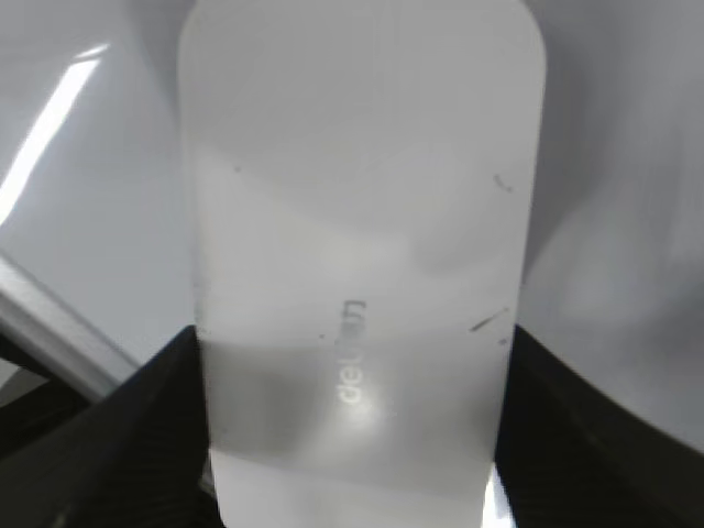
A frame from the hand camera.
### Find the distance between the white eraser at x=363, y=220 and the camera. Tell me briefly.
Somewhere near 91 mm.

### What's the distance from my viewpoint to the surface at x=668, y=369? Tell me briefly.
Close to 135 mm.

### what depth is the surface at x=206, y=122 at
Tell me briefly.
Roughly 86 mm.

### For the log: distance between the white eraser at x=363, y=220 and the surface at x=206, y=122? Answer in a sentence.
It's about 30 mm.

